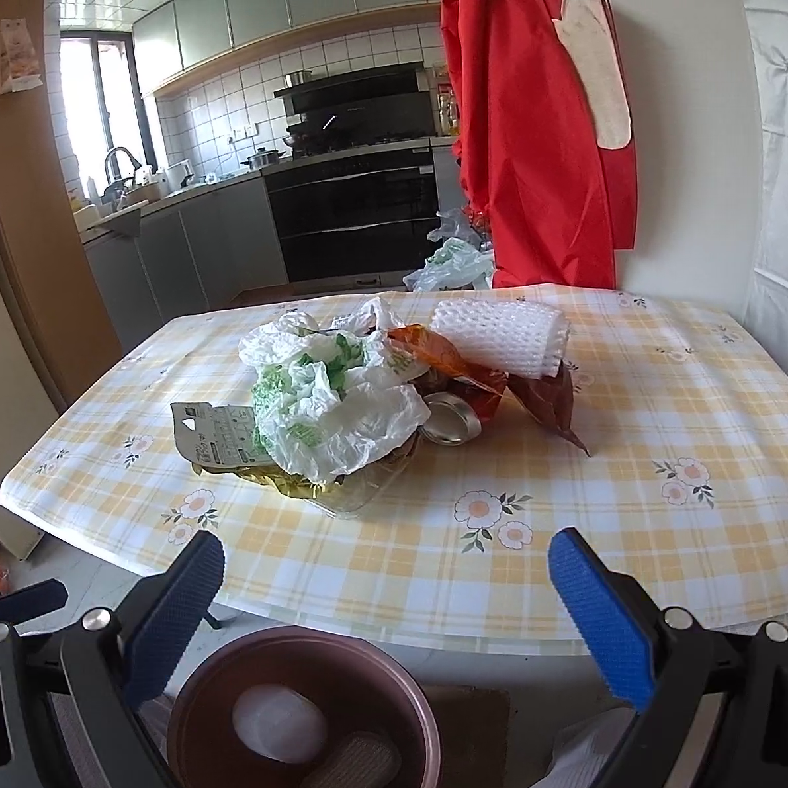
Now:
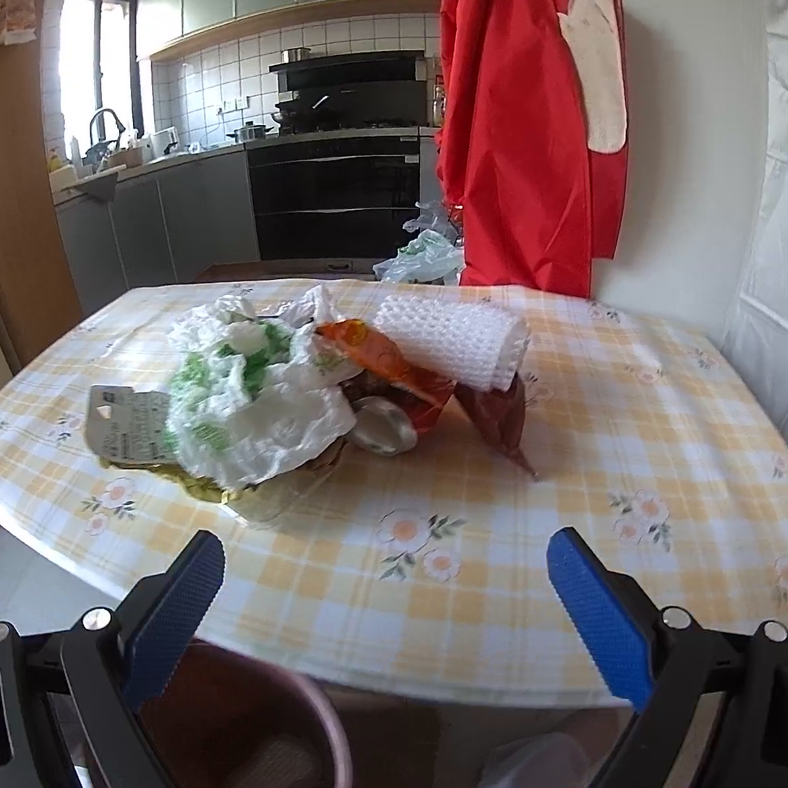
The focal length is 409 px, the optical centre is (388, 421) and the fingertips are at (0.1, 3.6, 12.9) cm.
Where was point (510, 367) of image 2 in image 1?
[556, 356]
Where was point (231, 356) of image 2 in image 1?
[311, 364]
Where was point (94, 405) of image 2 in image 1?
[179, 419]
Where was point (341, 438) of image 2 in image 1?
[419, 429]
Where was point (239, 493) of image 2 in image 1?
[329, 485]
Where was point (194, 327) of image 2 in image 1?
[267, 342]
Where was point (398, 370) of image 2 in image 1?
[458, 367]
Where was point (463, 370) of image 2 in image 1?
[515, 362]
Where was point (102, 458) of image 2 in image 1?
[195, 466]
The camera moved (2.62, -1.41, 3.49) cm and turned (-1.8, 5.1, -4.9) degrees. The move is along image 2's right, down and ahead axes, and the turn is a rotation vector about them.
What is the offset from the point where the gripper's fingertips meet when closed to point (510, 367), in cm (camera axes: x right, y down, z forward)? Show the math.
Same point in image 1: (556, 356)
Lens distortion: too large to triangulate
Estimated depth ≈ 31.3 cm
Right of the camera ≈ 9.7 cm
Down from the camera ≈ -4.3 cm
Offset = (right, down, depth) - fingertips = (9.7, -4.3, 31.3) - (0.1, 3.6, 12.9) = (9.6, -7.9, 18.4) cm
Between the fingers? no
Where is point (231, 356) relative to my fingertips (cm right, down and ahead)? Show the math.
Same point in image 1: (311, 364)
Lens distortion: too large to triangulate
Estimated depth ≈ 25.9 cm
Right of the camera ≈ -10.6 cm
Down from the camera ≈ -4.4 cm
Offset = (right, down, depth) - fingertips = (-10.6, -4.4, 25.9) - (0.1, 3.6, 12.9) = (-10.7, -8.0, 13.0) cm
Between the fingers? no
